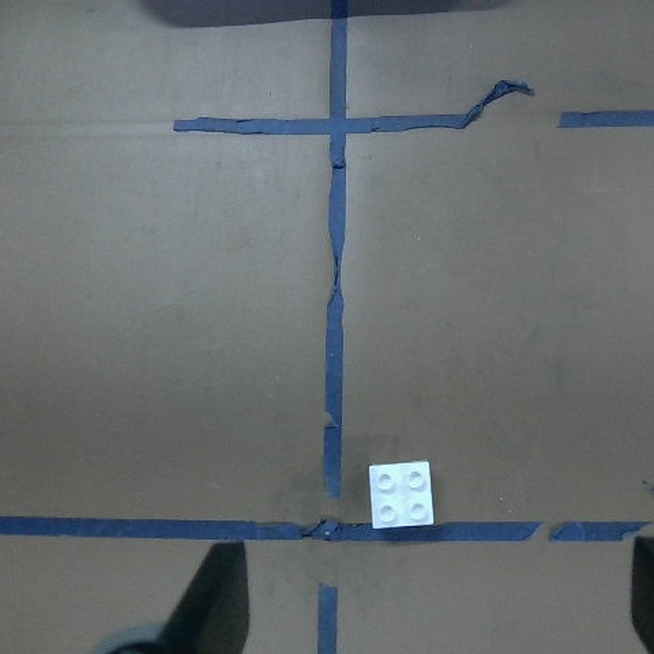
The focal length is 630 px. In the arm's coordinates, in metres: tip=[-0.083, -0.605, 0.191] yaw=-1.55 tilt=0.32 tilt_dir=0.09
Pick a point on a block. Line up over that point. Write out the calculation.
Block: pixel (401, 487)
Where the gripper would land: (423, 508)
Gap right in the picture: about -0.012 m
Gap up in the picture: about 0.011 m
Picture right, in the arm's axes = (cos(yaw), sin(yaw)) = (cos(-1.55), sin(-1.55)) = (0.021, -1.000)
Picture up, in the arm's axes = (-sin(yaw), cos(yaw)) = (1.000, 0.021)
Move = gap right * picture right + gap up * picture up = -0.012 * (0.021, -1.000) + 0.011 * (1.000, 0.021) = (0.011, 0.012) m
Target = tip + move = (-0.083, -0.605) + (0.011, 0.012) = (-0.072, -0.593) m
Length of the move = sqrt(0.011^2 + 0.012^2) = 0.016 m
Lined up before the move (within 0.02 m)? 0.016 < 0.02, so yes
